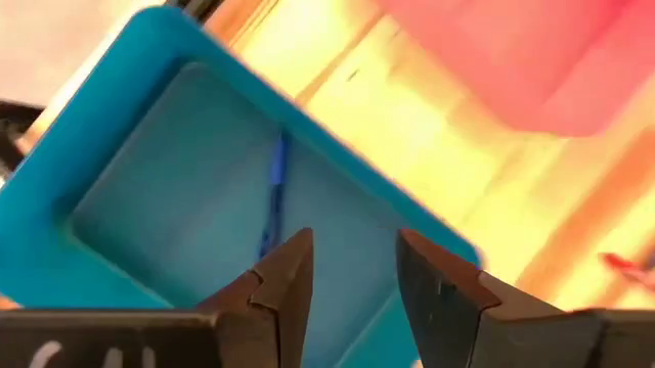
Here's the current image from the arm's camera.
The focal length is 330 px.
Is the point at (338, 145) located more distant from the camera compared to the point at (161, 95)? (Y/N)
Answer: N
Is the point at (413, 94) located more distant from the camera compared to the point at (295, 311)? (Y/N)
Answer: Y
Is the point at (127, 76) located more distant from the camera compared to the point at (478, 51)? (Y/N)
Answer: N
Estimate how far from the lens the point at (548, 48) is. Reply in plain English.
Answer: I'd say 26.5 centimetres.
If you measured straight from the point at (127, 76) to the point at (338, 145) with a ruler, what would you get? Reply in plain English.
Answer: ~13.8 centimetres
